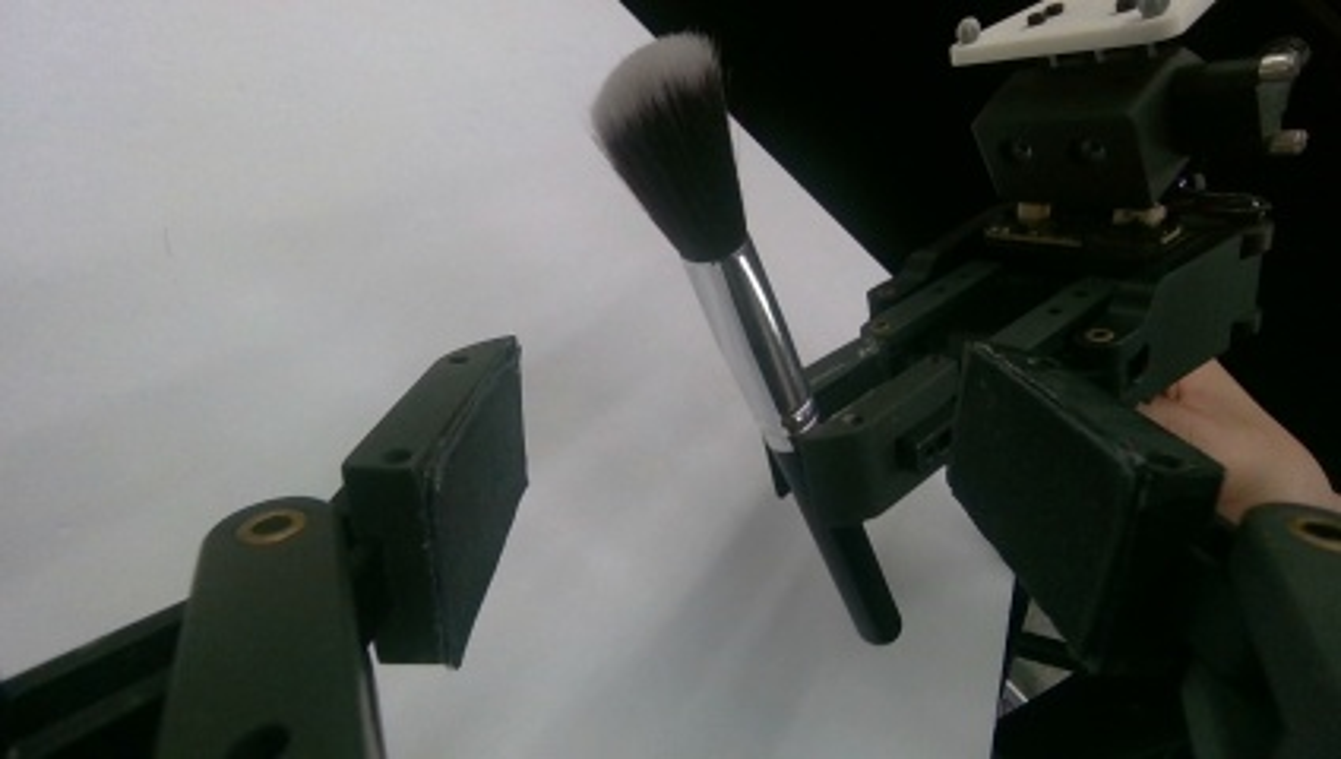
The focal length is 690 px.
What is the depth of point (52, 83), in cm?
21.4
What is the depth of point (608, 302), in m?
0.306
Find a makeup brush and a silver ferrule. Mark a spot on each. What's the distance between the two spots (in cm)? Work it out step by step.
Makeup brush: at (659, 109), depth ≈ 10.6 cm
Silver ferrule: at (729, 279), depth ≈ 12.3 cm
Gap in the image plane ≈ 2.7 cm
Depth gap = 12.3 - 10.6 = 1.7 cm
Straight-line distance = sqrt(gap in the image plane^2 + depth gap^2) = sqrt(2.7^2 + 1.7^2) = 3.2 cm
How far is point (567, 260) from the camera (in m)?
0.306
